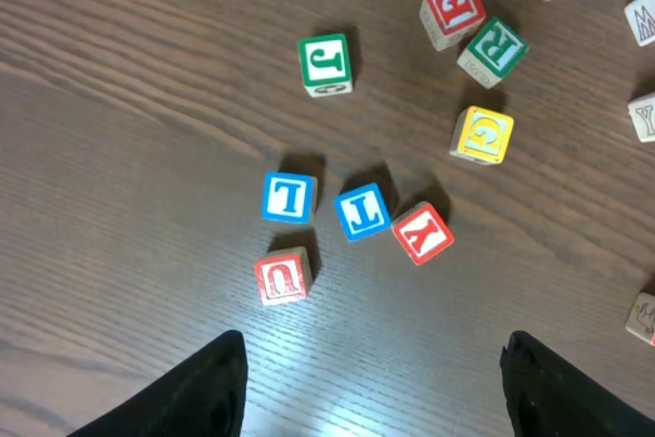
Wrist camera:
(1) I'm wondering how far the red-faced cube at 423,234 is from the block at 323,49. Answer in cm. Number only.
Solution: 13.2
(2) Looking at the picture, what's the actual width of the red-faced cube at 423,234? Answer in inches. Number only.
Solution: 1.2
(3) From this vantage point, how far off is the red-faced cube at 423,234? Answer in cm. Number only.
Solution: 26.2
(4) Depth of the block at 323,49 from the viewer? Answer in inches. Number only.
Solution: 10.0
